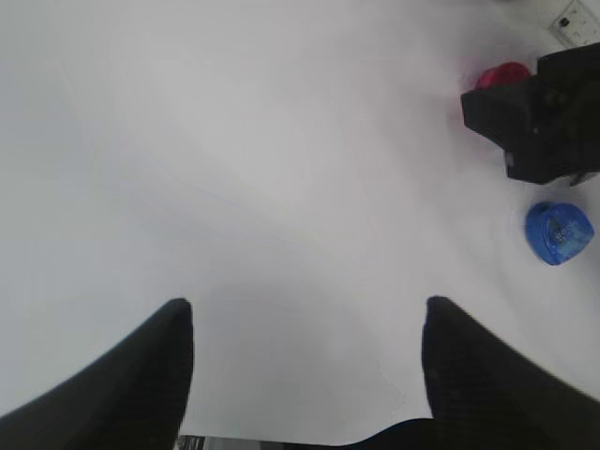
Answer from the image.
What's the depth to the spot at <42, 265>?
about 270 millimetres
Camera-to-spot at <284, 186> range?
about 292 millimetres
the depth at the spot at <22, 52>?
about 260 millimetres
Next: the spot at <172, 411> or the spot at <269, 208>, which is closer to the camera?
the spot at <172, 411>
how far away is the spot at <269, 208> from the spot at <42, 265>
about 136 millimetres
